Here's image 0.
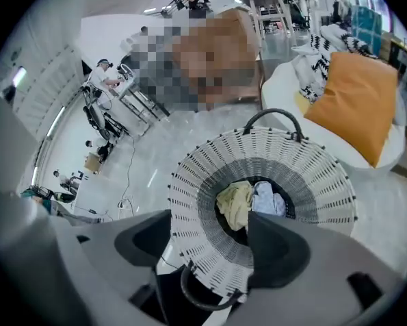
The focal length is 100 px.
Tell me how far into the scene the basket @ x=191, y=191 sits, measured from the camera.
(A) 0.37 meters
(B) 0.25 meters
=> (A)
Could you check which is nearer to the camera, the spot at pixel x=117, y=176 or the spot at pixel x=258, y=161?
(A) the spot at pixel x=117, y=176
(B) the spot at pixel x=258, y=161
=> (B)
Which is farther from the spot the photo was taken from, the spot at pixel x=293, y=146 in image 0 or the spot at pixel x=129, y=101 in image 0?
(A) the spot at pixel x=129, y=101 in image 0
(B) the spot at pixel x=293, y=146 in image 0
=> (A)
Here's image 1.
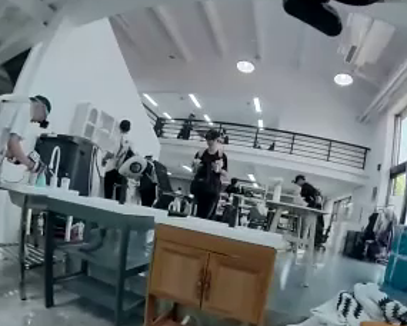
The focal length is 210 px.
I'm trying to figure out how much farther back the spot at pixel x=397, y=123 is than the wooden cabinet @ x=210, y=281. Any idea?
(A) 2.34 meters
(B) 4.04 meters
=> (B)
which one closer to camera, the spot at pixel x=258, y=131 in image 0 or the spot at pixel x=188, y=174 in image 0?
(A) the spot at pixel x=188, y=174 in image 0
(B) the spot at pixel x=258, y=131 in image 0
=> (B)
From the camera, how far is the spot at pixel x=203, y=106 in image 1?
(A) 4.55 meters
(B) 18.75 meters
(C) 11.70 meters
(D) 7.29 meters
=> (D)
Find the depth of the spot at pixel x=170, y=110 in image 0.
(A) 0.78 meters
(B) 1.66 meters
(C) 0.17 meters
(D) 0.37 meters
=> (B)
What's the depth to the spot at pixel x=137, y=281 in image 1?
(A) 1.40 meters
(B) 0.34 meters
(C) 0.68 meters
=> (A)
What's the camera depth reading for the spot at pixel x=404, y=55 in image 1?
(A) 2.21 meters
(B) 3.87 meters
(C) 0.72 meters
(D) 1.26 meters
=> (B)
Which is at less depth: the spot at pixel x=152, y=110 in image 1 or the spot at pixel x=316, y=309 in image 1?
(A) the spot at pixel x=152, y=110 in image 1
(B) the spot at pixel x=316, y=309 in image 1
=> (B)
